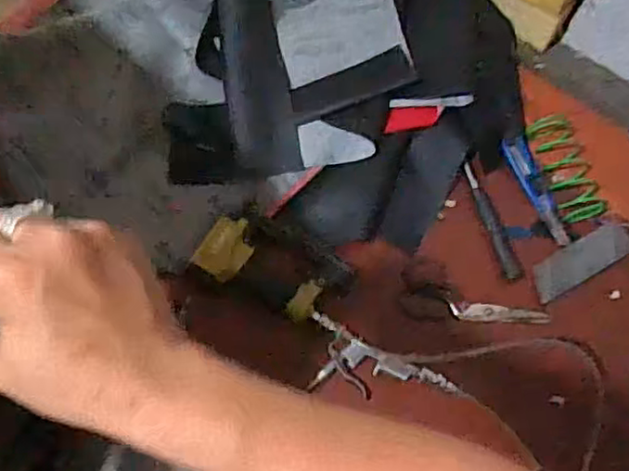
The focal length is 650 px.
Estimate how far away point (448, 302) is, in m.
0.841
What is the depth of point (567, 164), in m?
0.838
